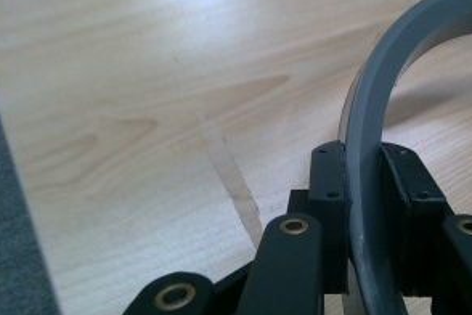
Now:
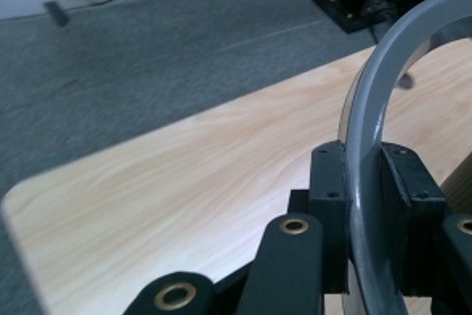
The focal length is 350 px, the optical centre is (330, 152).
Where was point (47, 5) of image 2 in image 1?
out of view
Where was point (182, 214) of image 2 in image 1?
out of view
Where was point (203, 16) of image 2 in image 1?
out of view
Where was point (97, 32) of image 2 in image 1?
out of view
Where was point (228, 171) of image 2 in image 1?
out of view
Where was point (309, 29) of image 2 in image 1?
out of view
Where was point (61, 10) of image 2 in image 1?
out of view
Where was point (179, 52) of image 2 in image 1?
out of view
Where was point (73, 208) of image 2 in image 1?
out of view
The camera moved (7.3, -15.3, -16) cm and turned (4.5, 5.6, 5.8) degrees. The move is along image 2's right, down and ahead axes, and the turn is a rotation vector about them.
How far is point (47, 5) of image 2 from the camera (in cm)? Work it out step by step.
Match in image 1: out of view, so can't triangulate
Depth ≈ 130.9 cm
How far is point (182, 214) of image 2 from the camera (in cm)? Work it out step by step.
Match in image 1: out of view, so can't triangulate
Depth ≈ 38.1 cm
